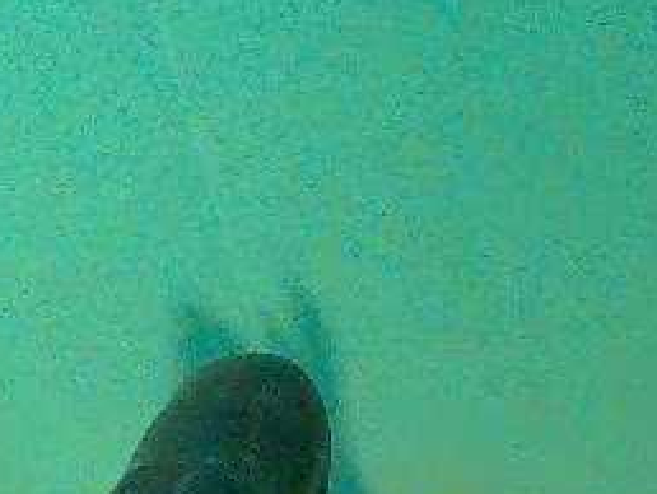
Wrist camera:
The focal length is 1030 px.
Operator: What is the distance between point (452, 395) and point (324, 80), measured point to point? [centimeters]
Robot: 4.5 cm.
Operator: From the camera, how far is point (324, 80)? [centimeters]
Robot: 12.6 cm.
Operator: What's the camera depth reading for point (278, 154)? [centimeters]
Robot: 13.2 cm.
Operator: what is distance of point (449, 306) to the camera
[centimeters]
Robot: 13.3 cm.
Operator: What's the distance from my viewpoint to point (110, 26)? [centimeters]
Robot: 13.3 cm.
